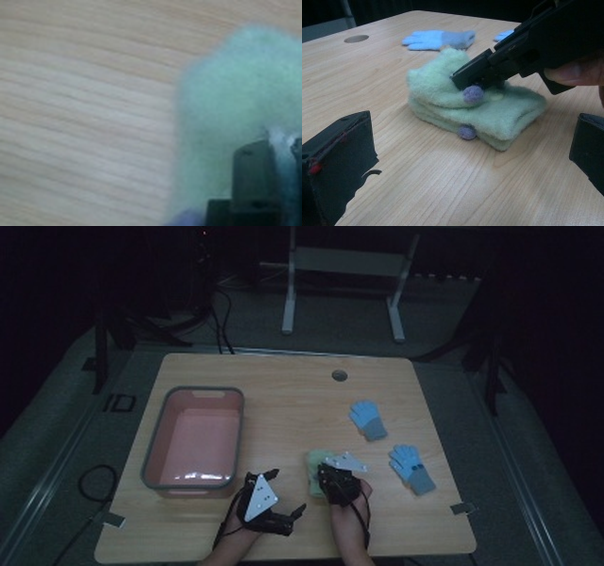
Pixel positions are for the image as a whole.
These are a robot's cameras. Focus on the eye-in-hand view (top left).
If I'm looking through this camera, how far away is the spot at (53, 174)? 16.2 centimetres
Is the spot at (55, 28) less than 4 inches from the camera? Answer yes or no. no
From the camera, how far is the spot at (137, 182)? 15.2 centimetres
